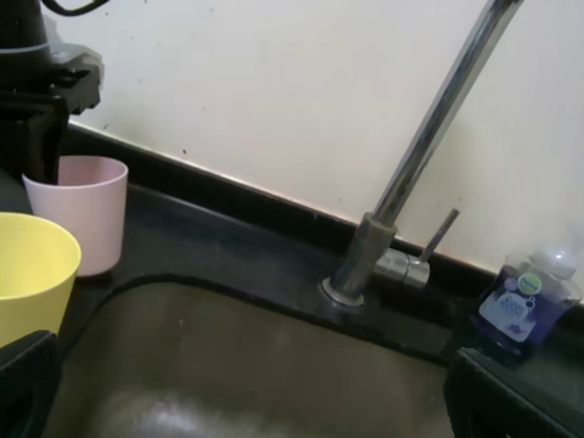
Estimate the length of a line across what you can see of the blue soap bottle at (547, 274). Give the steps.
Physical span ≈ 14.8 cm
Opposite edges: (490, 338), (581, 237)
Span in the image = √((581 − 490)² + (338 − 237)²) = 136 px
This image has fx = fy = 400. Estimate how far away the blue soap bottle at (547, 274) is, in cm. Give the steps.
Depth = focal length × physical span / span in the image = 400 × 14.8 / 136 = 43.5 cm
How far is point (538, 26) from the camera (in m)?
0.41
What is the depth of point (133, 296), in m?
0.35
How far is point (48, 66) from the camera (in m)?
0.26
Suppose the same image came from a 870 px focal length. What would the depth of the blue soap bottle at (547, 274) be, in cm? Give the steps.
Depth = focal length × physical span / span in the image = 870 × 14.8 / 136 = 94.7 cm
